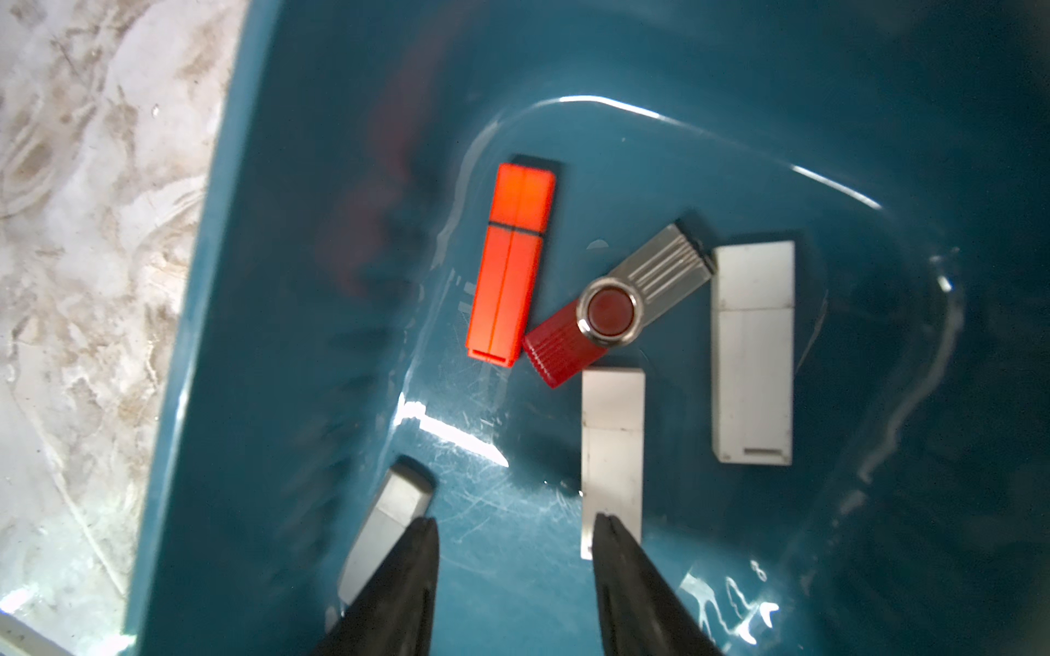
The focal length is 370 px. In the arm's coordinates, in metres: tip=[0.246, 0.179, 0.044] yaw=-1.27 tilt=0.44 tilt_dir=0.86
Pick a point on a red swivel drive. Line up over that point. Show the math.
Red swivel drive: at (613, 307)
Where the gripper would land: (540, 483)
Error right in the picture ≈ 0.022 m
Error up in the picture ≈ 0.055 m
Picture right, in the arm's axes = (cos(yaw), sin(yaw)) = (cos(-1.27), sin(-1.27)) = (0.296, -0.955)
Picture up, in the arm's axes = (-sin(yaw), cos(yaw)) = (0.955, 0.296)
Move = error right × picture right + error up × picture up = 0.022 × (0.296, -0.955) + 0.055 × (0.955, 0.296) = (0.059, -0.005) m
Goal = tip + move = (0.246, 0.179) + (0.059, -0.005) = (0.305, 0.174) m
Distance to move = √(0.059² + (-0.005)²) = 0.059 m
Lined up to begin with (within 0.02 m)? 0.059 ≥ 0.02, so no
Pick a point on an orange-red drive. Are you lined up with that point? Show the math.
Orange-red drive: at (509, 266)
Where the gripper would land: (540, 483)
Error right in the picture ≈ -0.008 m
Error up in the picture ≈ 0.066 m
Picture right, in the arm's axes = (cos(yaw), sin(yaw)) = (cos(-1.27), sin(-1.27)) = (0.296, -0.955)
Picture up, in the arm's axes = (-sin(yaw), cos(yaw)) = (0.955, 0.296)
Move = error right × picture right + error up × picture up = -0.008 × (0.296, -0.955) + 0.066 × (0.955, 0.296) = (0.061, 0.027) m
Goal = tip + move = (0.246, 0.179) + (0.061, 0.027) = (0.307, 0.206) m
Distance to move = √(0.061² + 0.027²) = 0.067 m
Lined up (within 0.02 m)? 0.067 ≥ 0.02, so no
